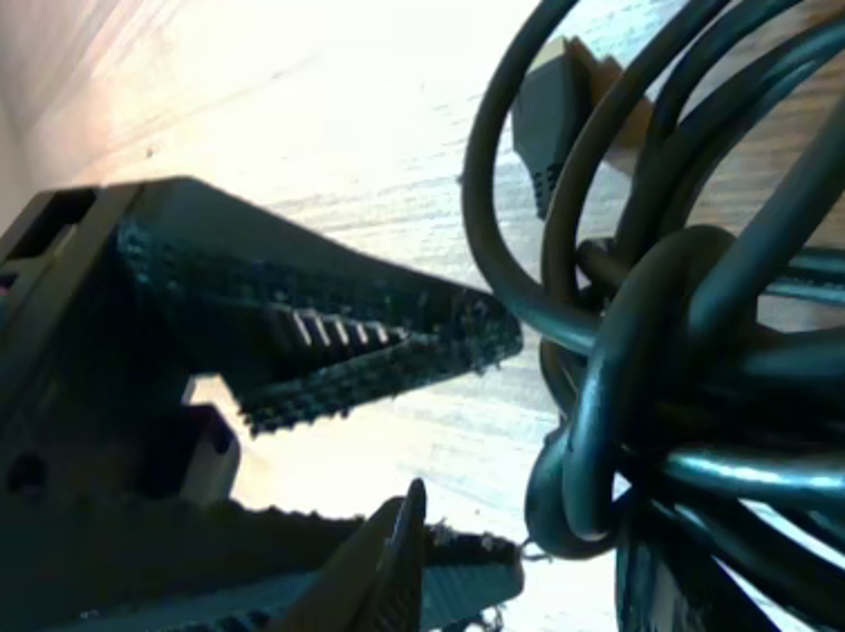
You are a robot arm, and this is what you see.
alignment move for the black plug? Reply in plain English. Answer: Aligning the claw with the black plug in the tool frame takes 0.5cm to the right and 3.7cm up.
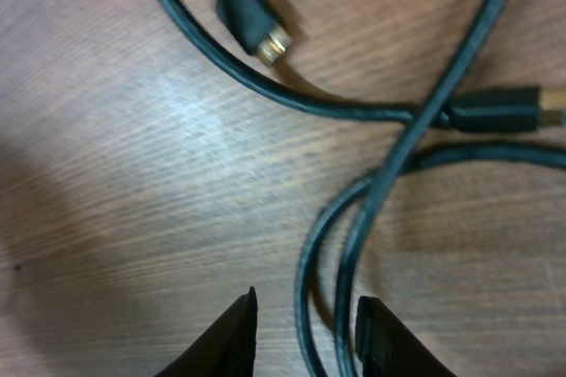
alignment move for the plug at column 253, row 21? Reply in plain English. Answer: Aligning the claw with the plug at column 253, row 21 in the tool frame takes 1.8cm to the left and 7.4cm up.
